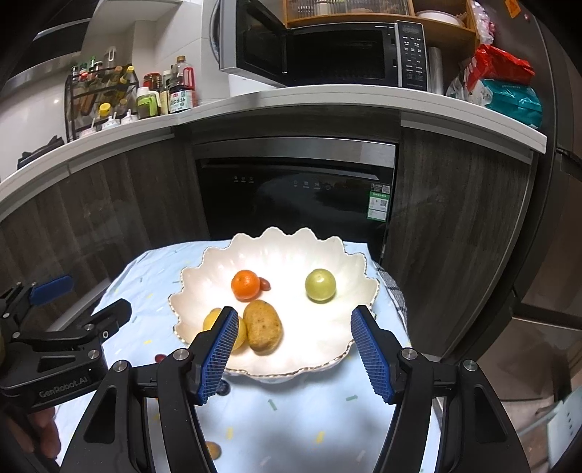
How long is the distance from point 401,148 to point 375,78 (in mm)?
314

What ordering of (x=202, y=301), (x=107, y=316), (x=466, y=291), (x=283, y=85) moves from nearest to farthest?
(x=107, y=316) → (x=202, y=301) → (x=466, y=291) → (x=283, y=85)

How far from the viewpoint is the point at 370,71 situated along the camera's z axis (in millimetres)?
481

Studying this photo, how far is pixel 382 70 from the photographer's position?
18.23 inches

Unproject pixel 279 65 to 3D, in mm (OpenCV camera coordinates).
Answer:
(-42, -527, 474)

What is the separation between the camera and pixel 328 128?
1.386 feet

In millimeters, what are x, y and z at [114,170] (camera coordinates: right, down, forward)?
(-483, -215, 425)

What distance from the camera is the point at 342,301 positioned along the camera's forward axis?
12.76 inches

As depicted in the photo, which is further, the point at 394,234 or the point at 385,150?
the point at 394,234

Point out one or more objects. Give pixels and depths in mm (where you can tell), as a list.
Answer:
- lemon (240, 333)
- mandarin (246, 285): 332 mm
- white scalloped bowl (327, 342): 266 mm
- green fruit (320, 286): 321 mm
- brown oval fruit (263, 326): 266 mm

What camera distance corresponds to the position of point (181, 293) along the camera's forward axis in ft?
0.955

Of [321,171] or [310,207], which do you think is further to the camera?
[310,207]

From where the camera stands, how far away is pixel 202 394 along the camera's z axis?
0.203 feet

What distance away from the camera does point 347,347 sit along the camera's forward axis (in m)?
0.209

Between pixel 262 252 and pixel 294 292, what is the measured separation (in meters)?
0.097

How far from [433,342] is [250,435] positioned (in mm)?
655

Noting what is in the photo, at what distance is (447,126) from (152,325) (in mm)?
637

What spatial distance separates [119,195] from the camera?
46.3 centimetres
